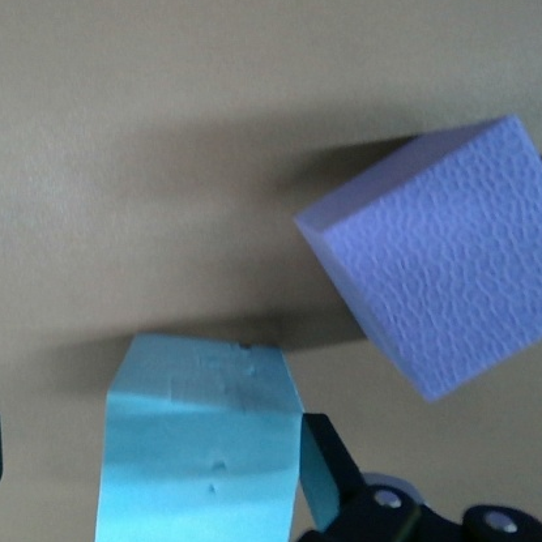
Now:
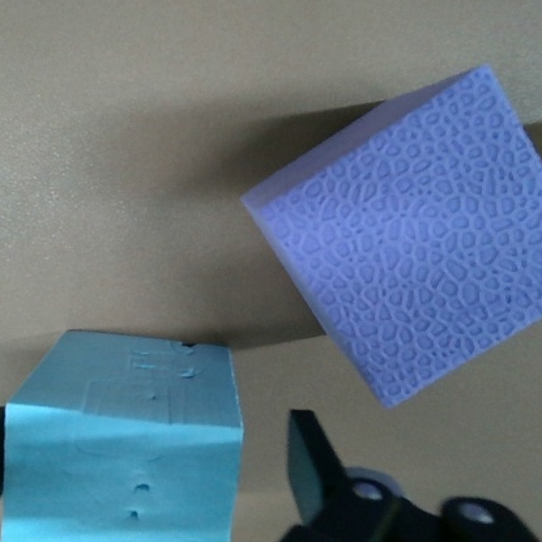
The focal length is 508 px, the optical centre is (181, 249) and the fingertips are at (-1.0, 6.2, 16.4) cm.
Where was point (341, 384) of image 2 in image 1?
[383, 381]
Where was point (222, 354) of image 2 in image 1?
[276, 355]
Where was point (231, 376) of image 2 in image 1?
[288, 373]
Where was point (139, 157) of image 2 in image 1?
[185, 170]
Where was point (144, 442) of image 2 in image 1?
[221, 426]
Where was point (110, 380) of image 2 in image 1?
[186, 376]
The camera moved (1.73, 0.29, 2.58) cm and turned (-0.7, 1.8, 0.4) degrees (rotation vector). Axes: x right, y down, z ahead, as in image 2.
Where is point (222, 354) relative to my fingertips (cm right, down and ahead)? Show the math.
Match in image 1: (276, 355)
Lens distortion: small
Without the rotation = (276, 355) rotated by (0.7, -1.8, -0.4) degrees = (260, 347)
Disparity in x = 260 - 222 = 38 px
Pixels from centre = 260 - 181 = 79 px
Depth = (focal length · move right - pixels from centre · move ahead) / disparity = (508 · 1.73 - 79 · 2.58) / 38 = (878.84 - 203.82) / 38 = 675.02 / 38 = 17.8 cm
Right of the camera = (x - centre x) · depth / focal length = (222 - 181) · 17.8 / 508 = 1.4 cm
Down from the camera = (y - centre y) · depth / focal length = (354 - 249) · 17.8 / 508 = 3.7 cm
From the fingertips = (right, down, depth) - fingertips = (1.4, 3.7, 17.8) - (-1.0, 6.2, 16.4) = (2.4, -2.5, 1.4) cm
Is that point where the fingertips would close? no
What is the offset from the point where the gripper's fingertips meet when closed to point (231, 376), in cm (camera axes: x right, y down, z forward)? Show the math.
Match in image 1: (288, 373)
Lens distortion: small
Without the rotation = (288, 373) rotated by (0.7, -1.8, -0.4) degrees = (272, 365)
Disparity in x = 272 - 231 = 41 px
Pixels from centre = 272 - 181 = 91 px
Depth = (focal length · move right - pixels from centre · move ahead) / disparity = (508 · 1.73 - 91 · 2.58) / 41 = (878.84 - 234.78) / 41 = 644.06 / 41 = 15.7 cm
Right of the camera = (x - centre x) · depth / focal length = (231 - 181) · 15.7 / 508 = 1.5 cm
Down from the camera = (y - centre y) · depth / focal length = (376 - 249) · 15.7 / 508 = 3.9 cm
From the fingertips = (right, down, depth) - fingertips = (1.5, 3.9, 15.7) - (-1.0, 6.2, 16.4) = (2.5, -2.3, -0.7) cm
Is that point where the fingertips would close? no
